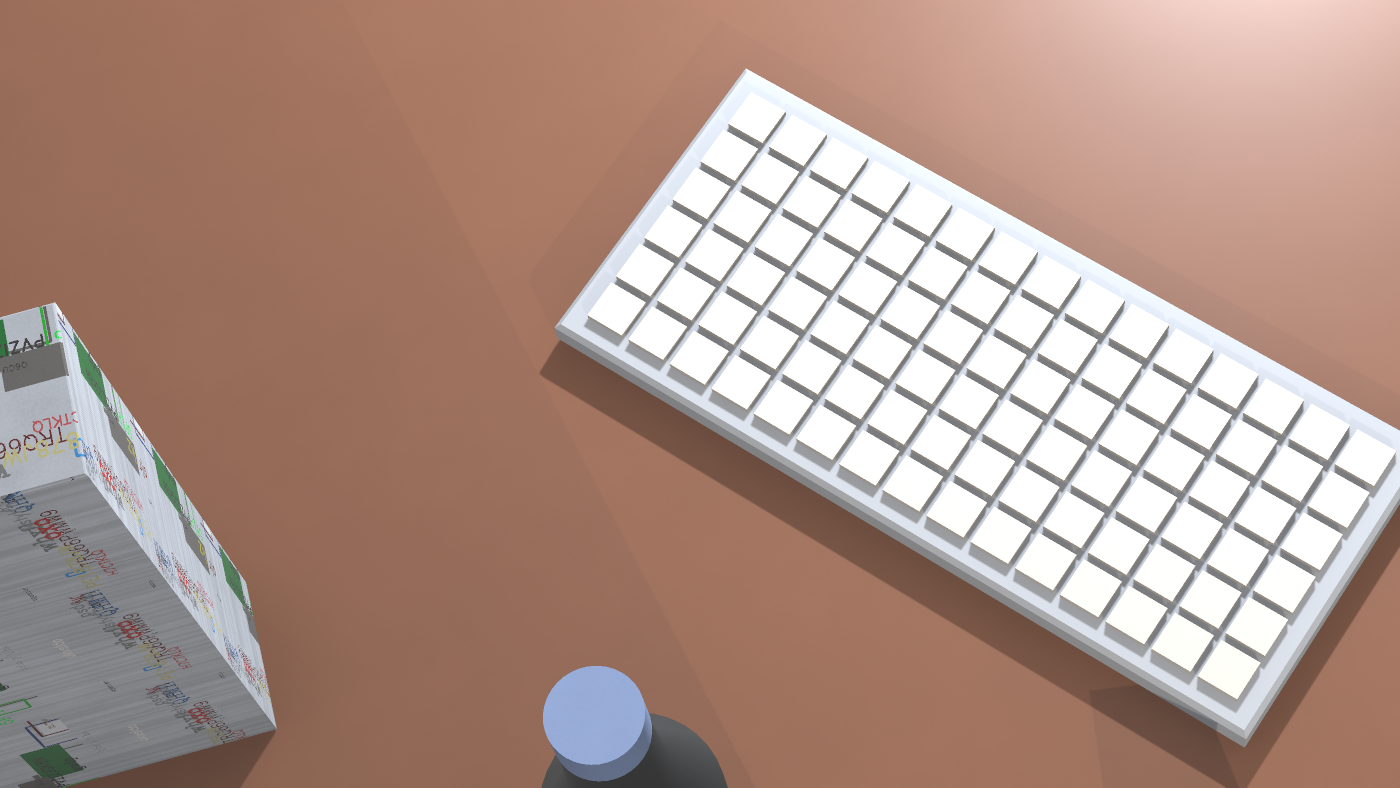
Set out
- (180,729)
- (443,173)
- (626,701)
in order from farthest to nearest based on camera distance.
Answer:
1. (443,173)
2. (180,729)
3. (626,701)

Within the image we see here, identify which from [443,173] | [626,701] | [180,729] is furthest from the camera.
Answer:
[443,173]

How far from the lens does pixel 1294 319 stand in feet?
4.049

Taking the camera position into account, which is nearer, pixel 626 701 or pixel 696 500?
pixel 626 701

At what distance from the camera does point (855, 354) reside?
122.8cm

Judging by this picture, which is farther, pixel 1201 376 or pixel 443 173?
pixel 443 173

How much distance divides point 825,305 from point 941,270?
0.045 metres

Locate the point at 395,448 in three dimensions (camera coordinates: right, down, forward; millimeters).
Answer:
(-115, 21, 1252)

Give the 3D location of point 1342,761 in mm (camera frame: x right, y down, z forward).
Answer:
(227, 130, 1167)

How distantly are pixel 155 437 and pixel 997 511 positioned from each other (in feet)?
1.063

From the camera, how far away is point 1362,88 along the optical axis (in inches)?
49.94

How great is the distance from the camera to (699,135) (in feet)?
4.182

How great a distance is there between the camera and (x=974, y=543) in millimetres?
1195

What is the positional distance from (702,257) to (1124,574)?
0.662 feet

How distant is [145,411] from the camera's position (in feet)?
4.162

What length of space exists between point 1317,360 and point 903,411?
15.6cm

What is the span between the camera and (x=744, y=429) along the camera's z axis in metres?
1.225

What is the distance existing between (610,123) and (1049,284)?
189 millimetres

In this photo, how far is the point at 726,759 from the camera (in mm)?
1190

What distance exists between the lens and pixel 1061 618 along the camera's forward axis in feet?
3.882

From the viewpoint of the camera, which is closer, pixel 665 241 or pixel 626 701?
pixel 626 701

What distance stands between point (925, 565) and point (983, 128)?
0.181 m

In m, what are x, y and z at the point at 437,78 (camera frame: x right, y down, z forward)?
(-0.104, -0.125, 1.312)
